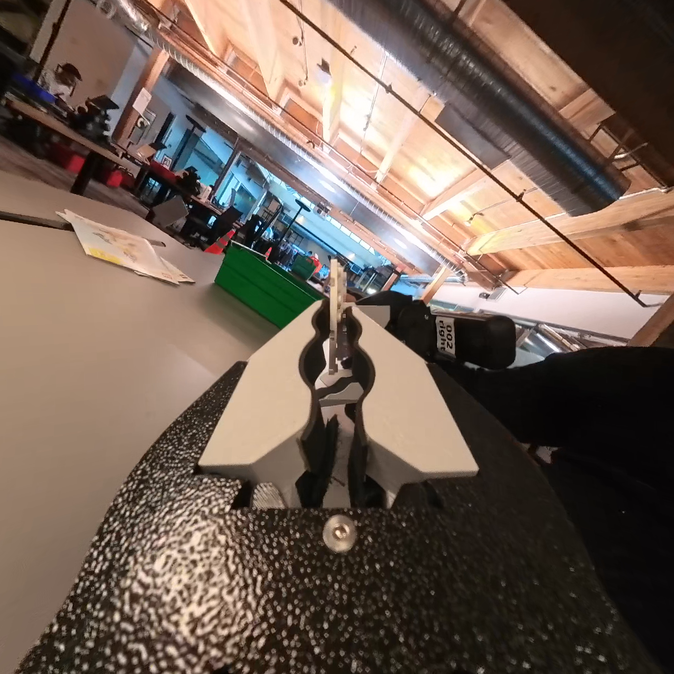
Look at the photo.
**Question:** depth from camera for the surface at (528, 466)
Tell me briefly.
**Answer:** Looking through the camera, the surface at (528, 466) is about 6.5 cm away.

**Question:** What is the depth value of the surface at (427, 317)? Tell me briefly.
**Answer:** Seen from the camera, the surface at (427, 317) lies at a depth of 29.1 cm.

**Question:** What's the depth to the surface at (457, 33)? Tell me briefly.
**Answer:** In this image, the depth of the surface at (457, 33) is roughly 191.3 cm.

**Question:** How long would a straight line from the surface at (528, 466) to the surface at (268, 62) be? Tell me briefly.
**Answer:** The straight-line distance between the surface at (528, 466) and the surface at (268, 62) is 644.3 cm.

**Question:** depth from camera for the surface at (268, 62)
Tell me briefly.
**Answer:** The camera is separated from the surface at (268, 62) by 456.6 cm.

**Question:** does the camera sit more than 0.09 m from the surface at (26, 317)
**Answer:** yes

